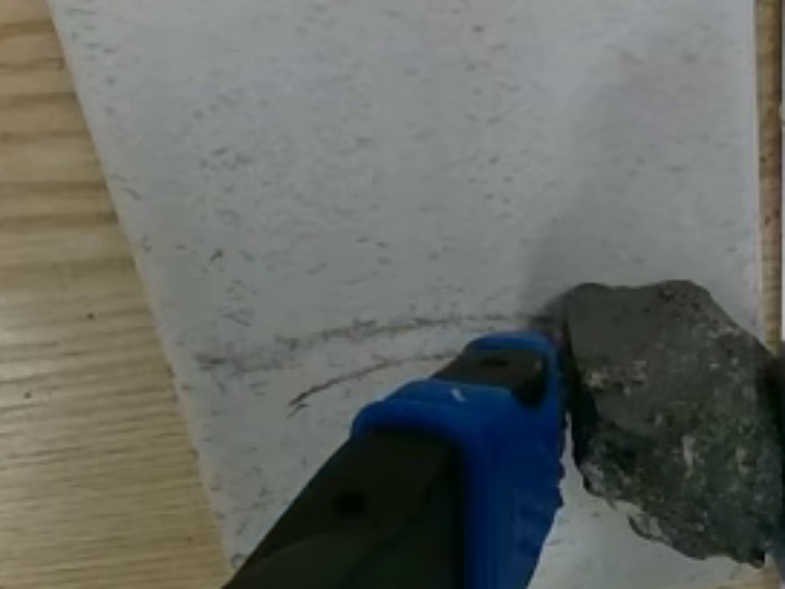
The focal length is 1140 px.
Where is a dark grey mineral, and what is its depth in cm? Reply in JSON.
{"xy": [676, 414], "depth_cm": 12.0}
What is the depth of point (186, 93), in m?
0.096
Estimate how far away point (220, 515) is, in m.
0.119
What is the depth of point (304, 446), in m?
0.115
